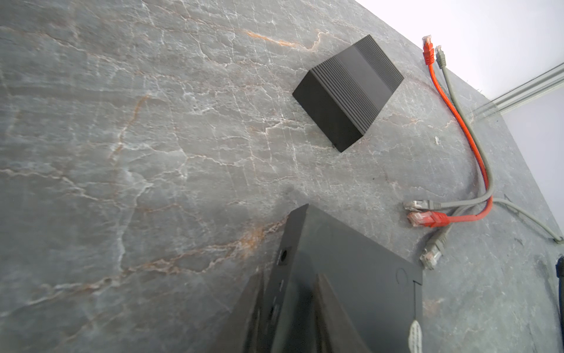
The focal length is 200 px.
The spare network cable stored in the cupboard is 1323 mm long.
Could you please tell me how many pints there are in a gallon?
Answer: There are 8 pints in a gallon.
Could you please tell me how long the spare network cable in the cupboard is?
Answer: The spare network cable in the cupboard is 1323 mm long.
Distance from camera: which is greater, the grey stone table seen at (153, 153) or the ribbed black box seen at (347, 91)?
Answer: ribbed black box
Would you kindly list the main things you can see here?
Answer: Two dark boxes, network cables, gripper fingers and a table.
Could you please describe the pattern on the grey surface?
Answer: It has a stone-like pattern with pale and rusty brown veins running across it.
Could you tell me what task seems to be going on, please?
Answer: The gripper seems to be reaching for or handling the flat dark box on the table.
